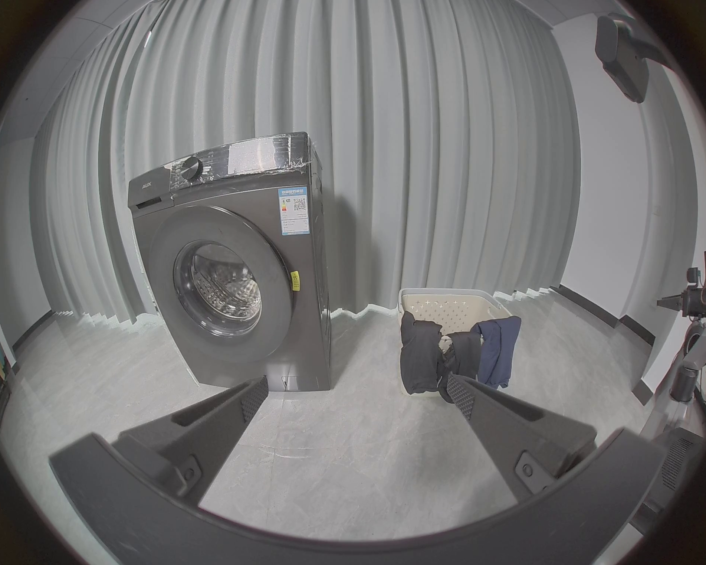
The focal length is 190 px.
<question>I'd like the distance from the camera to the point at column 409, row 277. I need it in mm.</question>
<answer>1175 mm.</answer>
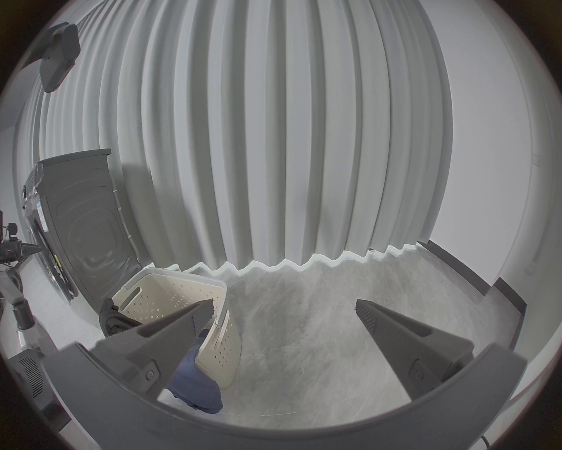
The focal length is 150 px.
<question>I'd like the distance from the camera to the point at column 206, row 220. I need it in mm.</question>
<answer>784 mm.</answer>
